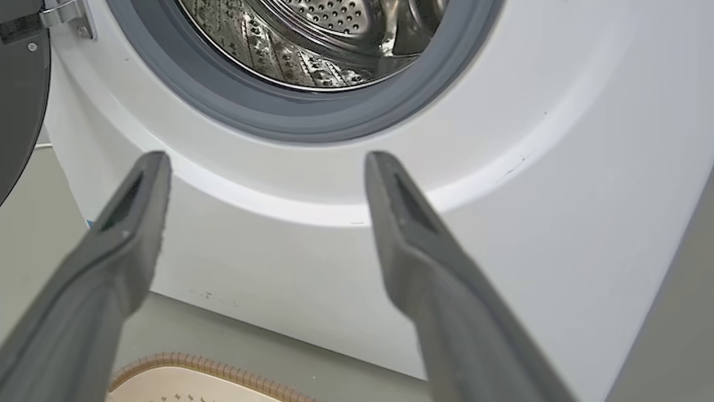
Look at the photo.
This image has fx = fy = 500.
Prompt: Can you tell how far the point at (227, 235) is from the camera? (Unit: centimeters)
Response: around 53.6 centimeters

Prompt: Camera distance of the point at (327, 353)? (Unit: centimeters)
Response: around 64.1 centimeters

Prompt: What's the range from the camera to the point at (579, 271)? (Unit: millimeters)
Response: around 429 millimeters

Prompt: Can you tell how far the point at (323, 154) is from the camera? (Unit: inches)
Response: around 17.7 inches

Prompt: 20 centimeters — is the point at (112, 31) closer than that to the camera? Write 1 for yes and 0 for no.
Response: 0

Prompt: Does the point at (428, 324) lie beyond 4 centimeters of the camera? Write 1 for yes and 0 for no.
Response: 1

